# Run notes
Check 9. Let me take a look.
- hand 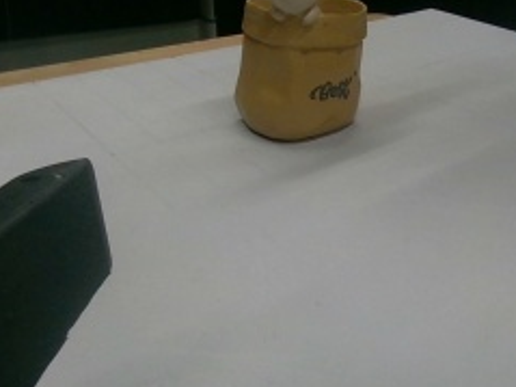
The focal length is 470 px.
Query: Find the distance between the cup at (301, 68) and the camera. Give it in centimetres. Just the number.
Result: 27.5
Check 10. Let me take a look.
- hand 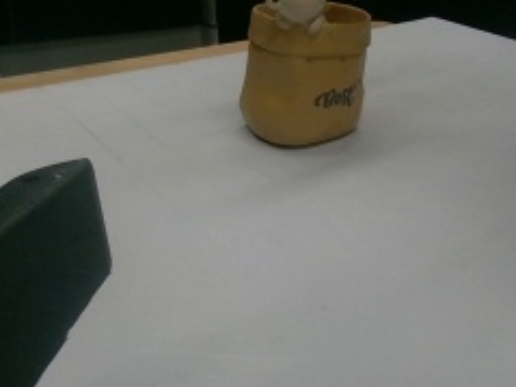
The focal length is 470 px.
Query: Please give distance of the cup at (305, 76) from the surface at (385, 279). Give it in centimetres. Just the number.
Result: 13.6
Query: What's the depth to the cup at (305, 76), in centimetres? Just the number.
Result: 28.0
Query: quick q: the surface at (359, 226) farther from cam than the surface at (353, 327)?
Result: yep
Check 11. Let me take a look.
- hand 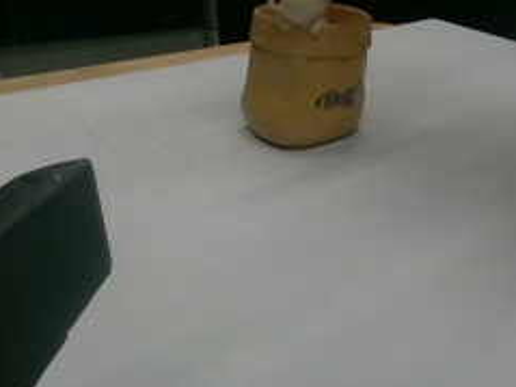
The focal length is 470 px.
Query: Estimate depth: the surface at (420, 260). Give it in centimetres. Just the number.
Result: 21.3
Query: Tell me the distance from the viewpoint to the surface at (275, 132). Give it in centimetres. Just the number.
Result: 30.2
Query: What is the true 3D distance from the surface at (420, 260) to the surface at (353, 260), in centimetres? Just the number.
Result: 3.2
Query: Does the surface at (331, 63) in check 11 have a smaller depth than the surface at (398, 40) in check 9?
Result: yep
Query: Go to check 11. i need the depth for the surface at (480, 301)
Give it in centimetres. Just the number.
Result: 18.9
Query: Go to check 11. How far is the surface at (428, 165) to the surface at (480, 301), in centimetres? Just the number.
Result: 12.2
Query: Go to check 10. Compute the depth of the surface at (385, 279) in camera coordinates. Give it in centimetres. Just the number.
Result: 20.1
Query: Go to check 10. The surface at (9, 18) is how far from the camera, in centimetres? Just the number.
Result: 155.8
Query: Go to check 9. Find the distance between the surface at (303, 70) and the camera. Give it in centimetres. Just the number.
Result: 27.6
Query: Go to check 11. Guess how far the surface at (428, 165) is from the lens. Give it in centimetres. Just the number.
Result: 29.2
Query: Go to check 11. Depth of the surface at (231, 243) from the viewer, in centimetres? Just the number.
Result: 22.5
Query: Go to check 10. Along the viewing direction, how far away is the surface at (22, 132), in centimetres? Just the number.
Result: 32.7
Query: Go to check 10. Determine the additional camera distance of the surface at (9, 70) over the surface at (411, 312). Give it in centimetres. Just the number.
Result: 140.1
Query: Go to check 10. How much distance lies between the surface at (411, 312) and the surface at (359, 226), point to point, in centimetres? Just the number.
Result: 6.2
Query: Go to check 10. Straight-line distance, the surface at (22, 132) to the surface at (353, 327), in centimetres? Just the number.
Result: 25.7
